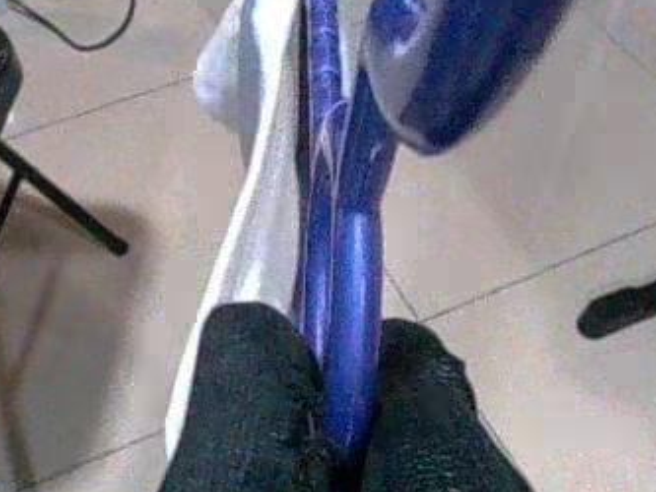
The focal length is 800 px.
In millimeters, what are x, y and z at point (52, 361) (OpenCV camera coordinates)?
(-328, 138, 919)

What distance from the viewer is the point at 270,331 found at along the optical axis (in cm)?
8.0

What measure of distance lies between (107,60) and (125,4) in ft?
0.414

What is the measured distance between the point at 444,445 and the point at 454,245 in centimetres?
94.7

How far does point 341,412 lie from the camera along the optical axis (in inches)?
2.89

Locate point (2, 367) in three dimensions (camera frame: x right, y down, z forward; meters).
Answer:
(-0.388, 0.145, 0.918)

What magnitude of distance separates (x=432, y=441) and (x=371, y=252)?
1.9 cm

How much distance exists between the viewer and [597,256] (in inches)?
39.08

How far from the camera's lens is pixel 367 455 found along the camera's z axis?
0.072 meters

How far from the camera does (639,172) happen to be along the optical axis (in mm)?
1064

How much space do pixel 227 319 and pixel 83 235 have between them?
0.983 m

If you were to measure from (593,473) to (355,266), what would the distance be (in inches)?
33.01

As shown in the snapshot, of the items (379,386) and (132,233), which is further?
(132,233)

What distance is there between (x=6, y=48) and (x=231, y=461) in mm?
772

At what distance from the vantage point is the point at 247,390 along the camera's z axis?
7.1cm

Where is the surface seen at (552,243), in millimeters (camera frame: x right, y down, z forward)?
(275, -2, 1007)

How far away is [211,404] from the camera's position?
0.071m

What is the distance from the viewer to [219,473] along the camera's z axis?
63 mm

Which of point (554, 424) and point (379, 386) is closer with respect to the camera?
point (379, 386)

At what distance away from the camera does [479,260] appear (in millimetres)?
992
